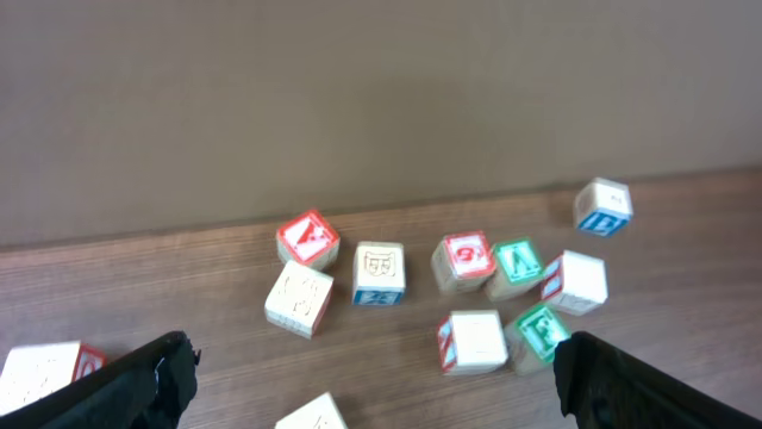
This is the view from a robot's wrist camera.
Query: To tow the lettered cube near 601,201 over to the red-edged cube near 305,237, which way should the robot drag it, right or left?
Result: left
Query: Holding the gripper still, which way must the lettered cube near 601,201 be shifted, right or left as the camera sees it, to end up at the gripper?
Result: left
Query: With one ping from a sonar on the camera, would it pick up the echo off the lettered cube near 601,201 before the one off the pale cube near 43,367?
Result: no
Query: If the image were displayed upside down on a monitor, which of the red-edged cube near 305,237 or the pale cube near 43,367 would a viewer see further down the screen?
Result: the red-edged cube
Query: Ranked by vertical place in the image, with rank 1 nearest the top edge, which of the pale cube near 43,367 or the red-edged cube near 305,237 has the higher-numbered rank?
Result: the pale cube
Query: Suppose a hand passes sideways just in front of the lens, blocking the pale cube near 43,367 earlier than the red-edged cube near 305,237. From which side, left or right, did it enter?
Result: left
